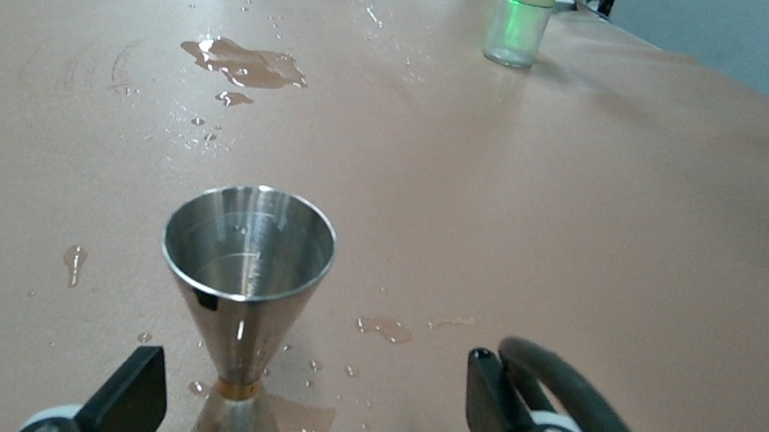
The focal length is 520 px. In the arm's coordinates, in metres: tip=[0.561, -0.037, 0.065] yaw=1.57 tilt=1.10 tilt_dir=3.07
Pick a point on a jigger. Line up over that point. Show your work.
Jigger: pixel (248, 302)
Going straight down, the gripper lands at: (316, 375)
Error right in the image: about -0.021 m
Error up in the image: about -0.016 m (measured in the arm's xy plane; from this camera angle, the point appears above the landing spot)
Image right, in the arm's axes = (cos(yaw), sin(yaw)) = (cos(1.57), sin(1.57)) = (0.001, 1.000)
Image up, in the arm's axes = (-sin(yaw), cos(yaw)) = (-1.000, 0.001)
Move = error right * image right + error up * image up = -0.021 * (0.001, 1.000) + (-0.016) * (-1.000, 0.001) = (0.016, -0.021) m
Target = tip + move = (0.561, -0.037) + (0.016, -0.021) = (0.577, -0.058) m
Length of the move = sqrt(0.016^2 + (-0.021)^2) = 0.026 m
Already lined up (within 0.02 m)? 0.026 >= 0.02, so no
